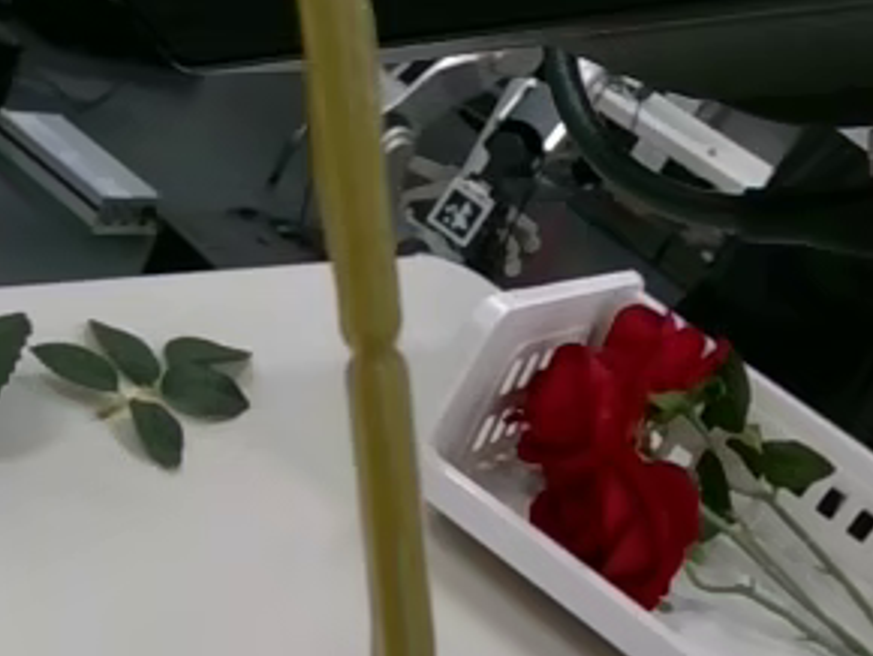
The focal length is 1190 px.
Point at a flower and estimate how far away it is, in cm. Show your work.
Location: (636, 522)
Endpoints: (584, 479), (685, 555)
Span in the image = √((685 − 584)² + (555 − 479)²) = 126 px
Physical span ≈ 6.7 cm
Depth = focal length × physical span ÷ span in the image = 1190 × 6.7 ÷ 126 = 63.3 cm
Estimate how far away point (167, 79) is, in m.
3.765
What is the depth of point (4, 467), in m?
0.496
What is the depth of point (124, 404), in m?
0.580
